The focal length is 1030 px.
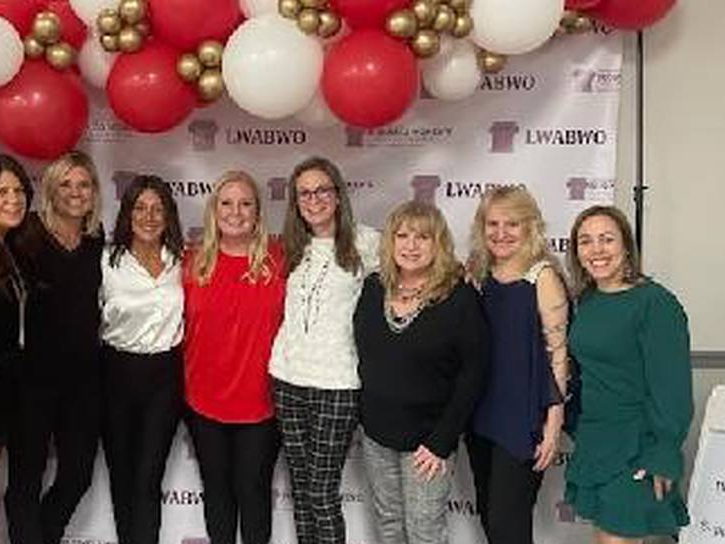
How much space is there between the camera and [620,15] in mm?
3052

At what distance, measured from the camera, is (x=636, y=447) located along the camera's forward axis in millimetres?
2630

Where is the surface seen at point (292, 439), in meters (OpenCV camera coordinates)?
(-0.20, 0.48, 2.93)

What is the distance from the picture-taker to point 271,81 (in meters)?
2.65

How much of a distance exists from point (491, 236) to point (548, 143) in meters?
0.63

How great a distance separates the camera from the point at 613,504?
2641 mm

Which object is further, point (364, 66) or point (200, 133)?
point (200, 133)

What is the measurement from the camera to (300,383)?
287cm

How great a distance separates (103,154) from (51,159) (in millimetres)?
314

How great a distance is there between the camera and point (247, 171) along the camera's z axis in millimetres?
3232

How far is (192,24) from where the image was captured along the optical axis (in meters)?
2.66

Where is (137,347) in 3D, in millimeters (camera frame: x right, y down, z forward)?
(-652, 219, 2934)

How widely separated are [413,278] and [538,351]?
372mm

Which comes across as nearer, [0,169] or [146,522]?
[0,169]

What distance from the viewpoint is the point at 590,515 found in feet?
8.84

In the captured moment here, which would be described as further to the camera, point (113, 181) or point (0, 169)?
point (113, 181)

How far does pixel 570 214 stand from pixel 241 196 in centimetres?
108

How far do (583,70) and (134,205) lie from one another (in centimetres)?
144

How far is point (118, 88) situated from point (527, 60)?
1.28 meters

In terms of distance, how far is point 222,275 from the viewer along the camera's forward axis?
2.92m

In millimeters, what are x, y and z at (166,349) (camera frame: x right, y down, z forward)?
(-570, 225, 2952)
